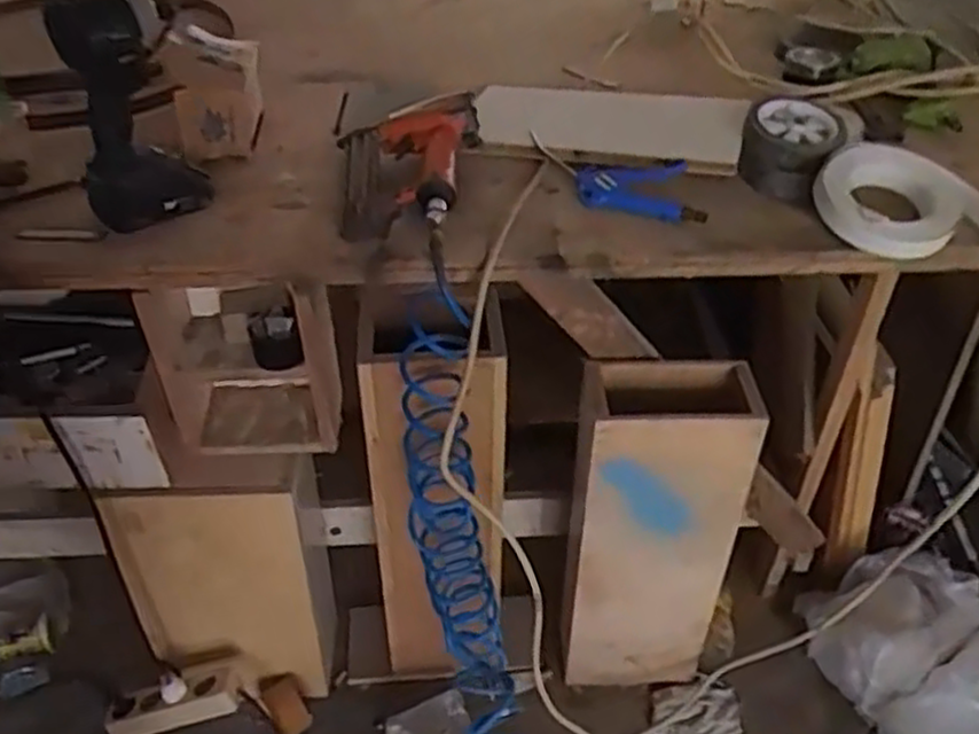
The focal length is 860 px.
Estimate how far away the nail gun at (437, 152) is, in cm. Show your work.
Edge pixels: (473, 93), (342, 237)
Physical span ≈ 23.0 cm
Span in the image = sqrt((473 - 342)^2 + (237 - 93)^2) = 195 px
Distance = focal length * physical span / span in the image = 860 * 23.0 / 195 = 101.4 cm
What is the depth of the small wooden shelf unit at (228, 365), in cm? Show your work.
Edge pixels: (153, 364), (338, 364)
Physical span ≈ 23.0 cm
Span in the image = 338 - 153 = 185 px
Distance = focal length * physical span / span in the image = 860 * 23.0 / 185 = 106.9 cm
